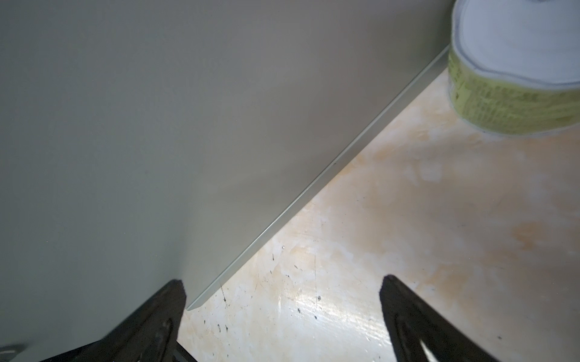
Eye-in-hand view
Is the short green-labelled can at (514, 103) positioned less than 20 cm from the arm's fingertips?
yes
